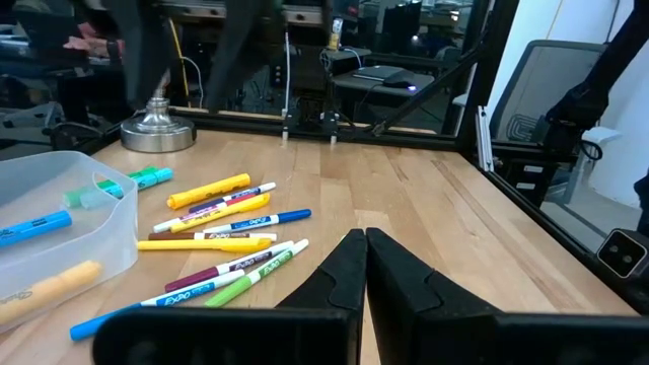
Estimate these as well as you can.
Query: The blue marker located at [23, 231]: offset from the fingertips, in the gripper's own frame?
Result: left: 31.4 cm, down: 9.9 cm, forward: 19.2 cm
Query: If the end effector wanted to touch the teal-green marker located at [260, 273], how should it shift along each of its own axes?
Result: left: 7.8 cm, down: 13.7 cm, forward: 17.9 cm
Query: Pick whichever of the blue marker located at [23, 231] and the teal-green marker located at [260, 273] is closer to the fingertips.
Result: teal-green marker
